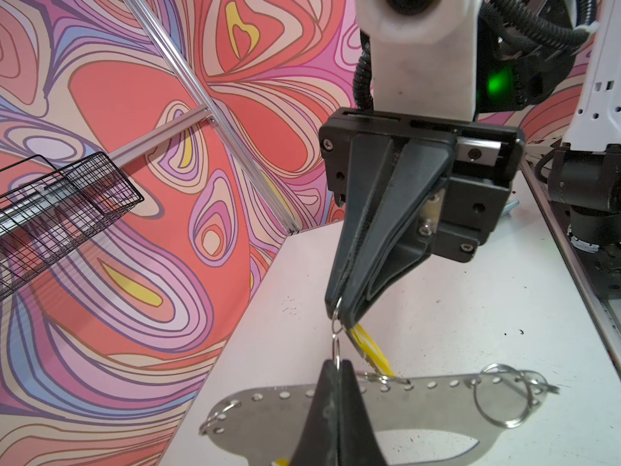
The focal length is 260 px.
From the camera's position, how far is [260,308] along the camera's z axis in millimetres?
722

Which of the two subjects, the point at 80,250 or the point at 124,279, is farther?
the point at 124,279

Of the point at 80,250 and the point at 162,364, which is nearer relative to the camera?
the point at 80,250

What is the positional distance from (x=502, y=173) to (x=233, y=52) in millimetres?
774

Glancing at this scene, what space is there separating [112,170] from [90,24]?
0.341 meters

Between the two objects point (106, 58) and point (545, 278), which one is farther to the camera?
point (106, 58)

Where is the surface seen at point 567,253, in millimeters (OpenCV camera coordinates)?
(391, 30, 357)

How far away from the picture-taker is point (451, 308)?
0.408m

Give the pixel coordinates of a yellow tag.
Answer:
(371,349)

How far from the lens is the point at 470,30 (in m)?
0.087

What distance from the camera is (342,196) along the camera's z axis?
0.596 feet

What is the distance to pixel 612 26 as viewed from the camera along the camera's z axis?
243mm

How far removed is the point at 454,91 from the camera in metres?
0.112

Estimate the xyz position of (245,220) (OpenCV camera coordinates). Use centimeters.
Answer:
(-20.6, -3.7, 87.3)

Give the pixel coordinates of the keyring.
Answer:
(477, 399)

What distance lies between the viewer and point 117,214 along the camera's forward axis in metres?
0.529

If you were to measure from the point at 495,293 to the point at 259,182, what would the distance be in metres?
0.756

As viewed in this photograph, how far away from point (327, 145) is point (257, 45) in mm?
666

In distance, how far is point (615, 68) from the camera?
0.246m
